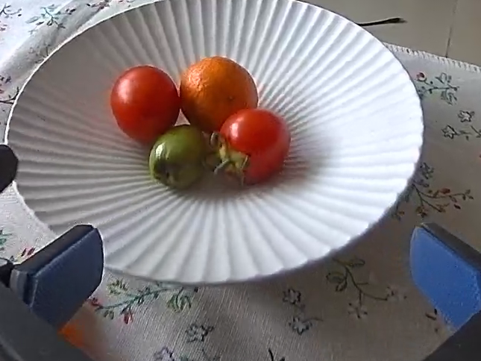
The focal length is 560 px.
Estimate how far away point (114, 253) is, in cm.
21.4
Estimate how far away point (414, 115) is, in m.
0.268
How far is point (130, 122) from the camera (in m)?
0.282
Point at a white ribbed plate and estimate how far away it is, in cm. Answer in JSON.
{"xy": [336, 59], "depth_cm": 32.0}
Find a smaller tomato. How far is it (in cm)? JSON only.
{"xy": [254, 145], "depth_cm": 26.7}
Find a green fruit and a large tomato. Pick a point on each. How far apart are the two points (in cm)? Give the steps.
Green fruit: at (180, 156), depth: about 26.9 cm
Large tomato: at (146, 104), depth: about 27.9 cm
Gap across the image: about 3.2 cm
Depth gap = 27.9 - 26.9 = 1.0 cm
Distance = sqrt(gap across the image^2 + depth gap^2) = sqrt(3.2^2 + 1.0^2) = 3.4 cm
